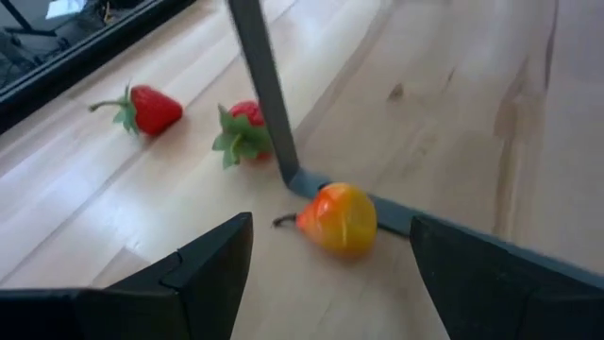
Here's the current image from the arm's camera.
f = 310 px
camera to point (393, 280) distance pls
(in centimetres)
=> approx. 13.1 centimetres
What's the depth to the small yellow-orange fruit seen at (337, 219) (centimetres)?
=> approx. 12.6 centimetres
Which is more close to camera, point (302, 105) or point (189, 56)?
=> point (302, 105)
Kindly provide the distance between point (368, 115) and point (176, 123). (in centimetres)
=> approx. 13.9 centimetres
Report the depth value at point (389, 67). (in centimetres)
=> approx. 23.0 centimetres
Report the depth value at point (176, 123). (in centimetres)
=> approx. 22.4 centimetres
